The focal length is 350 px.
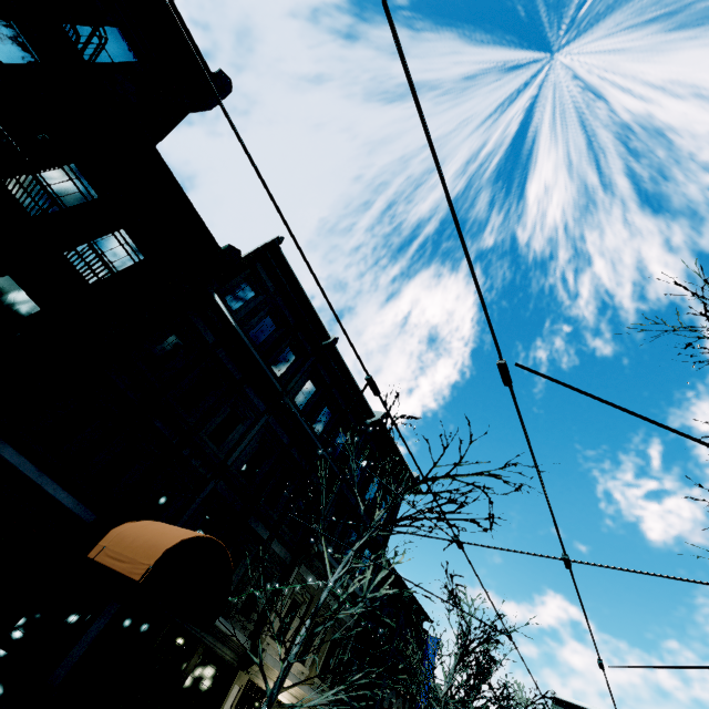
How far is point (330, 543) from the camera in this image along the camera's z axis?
601 inches

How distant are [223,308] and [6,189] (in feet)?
19.3

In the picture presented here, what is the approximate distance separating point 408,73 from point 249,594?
14.7 m

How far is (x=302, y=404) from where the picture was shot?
1552 cm

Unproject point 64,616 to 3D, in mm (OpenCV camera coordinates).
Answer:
(-6659, 6022, 8148)

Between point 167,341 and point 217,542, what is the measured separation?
21.2 ft

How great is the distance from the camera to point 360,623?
15.9 meters

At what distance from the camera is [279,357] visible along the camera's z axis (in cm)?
1480

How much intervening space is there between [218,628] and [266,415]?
6635 millimetres

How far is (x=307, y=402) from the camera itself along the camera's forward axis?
15719 mm

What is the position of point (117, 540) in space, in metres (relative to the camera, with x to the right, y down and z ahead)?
(-4.91, 3.85, 7.36)

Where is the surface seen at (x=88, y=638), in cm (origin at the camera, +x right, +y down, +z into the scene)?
(-634, 676, 843)

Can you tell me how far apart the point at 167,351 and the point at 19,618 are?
6.81m

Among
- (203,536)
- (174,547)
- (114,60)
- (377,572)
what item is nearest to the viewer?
(174,547)

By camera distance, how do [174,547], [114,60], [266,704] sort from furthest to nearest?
[114,60]
[266,704]
[174,547]

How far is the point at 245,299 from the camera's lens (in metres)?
13.8

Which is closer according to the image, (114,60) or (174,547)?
(174,547)

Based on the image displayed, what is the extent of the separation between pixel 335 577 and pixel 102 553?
5817 millimetres

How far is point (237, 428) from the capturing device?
12.7 m

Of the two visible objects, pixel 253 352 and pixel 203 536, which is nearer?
pixel 203 536

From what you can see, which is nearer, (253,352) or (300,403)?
(253,352)

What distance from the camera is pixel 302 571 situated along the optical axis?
44.9 ft

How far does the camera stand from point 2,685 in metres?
7.25
